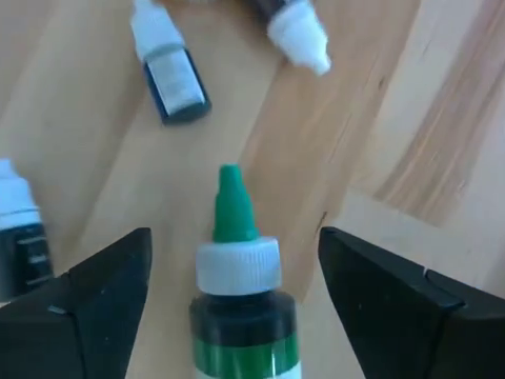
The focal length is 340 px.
Exercise: find the lateral displacement from the fingertips to the green-capped bottle. Report lengths in cm.
=> left 0.2
Can you tell me how I should move the hand, sideways, vertically and forward or back, to get to the green cap in cm?
=> left 0.3 / up 1.0 / forward 0.1
The green-capped bottle: how far above or below the gripper axis, as the wrist camera sees it in cm?
=> down 1.0
